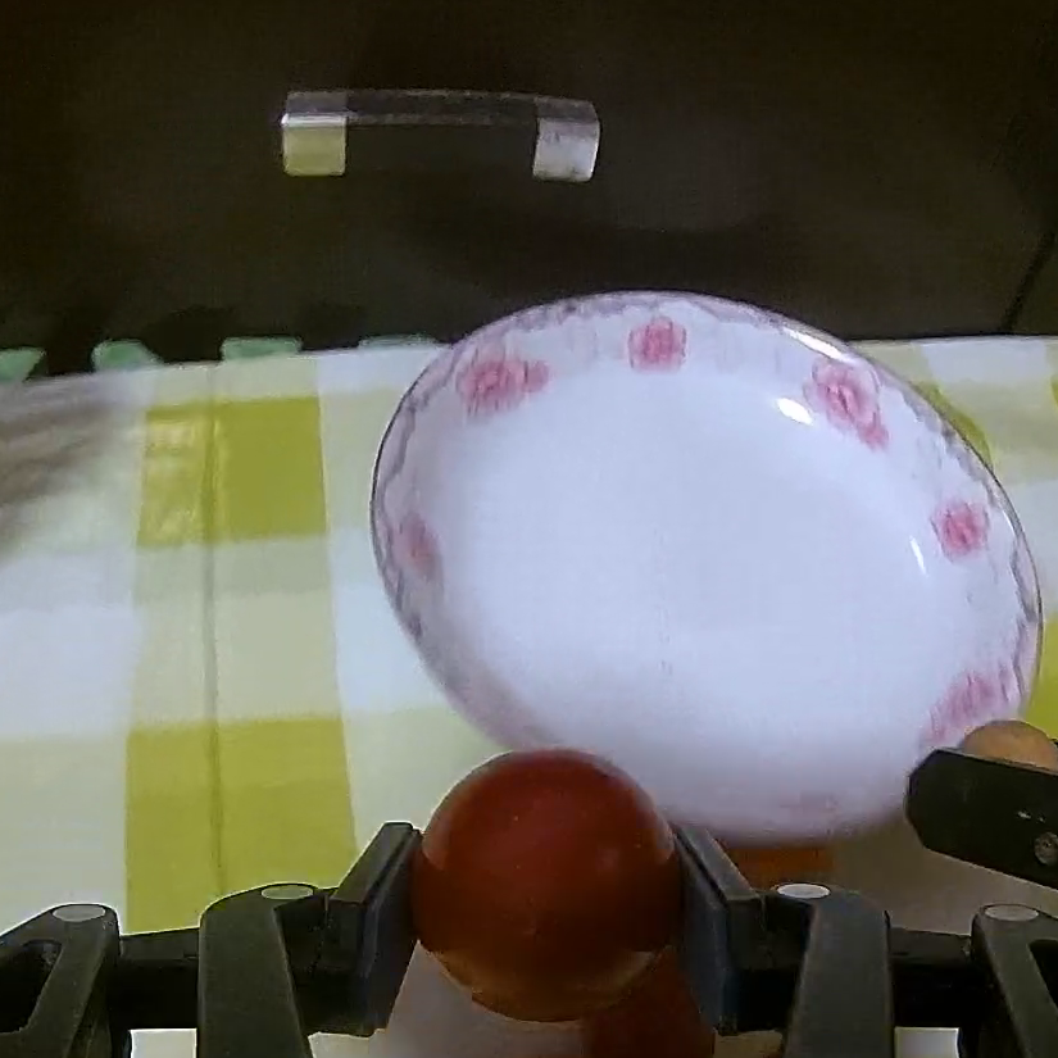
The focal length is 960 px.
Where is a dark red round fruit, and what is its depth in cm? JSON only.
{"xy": [549, 885], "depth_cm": 12.8}
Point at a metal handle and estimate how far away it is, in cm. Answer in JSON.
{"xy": [567, 145], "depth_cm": 25.4}
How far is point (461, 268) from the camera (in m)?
0.30
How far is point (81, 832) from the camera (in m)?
0.21
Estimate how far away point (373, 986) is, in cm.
10.9
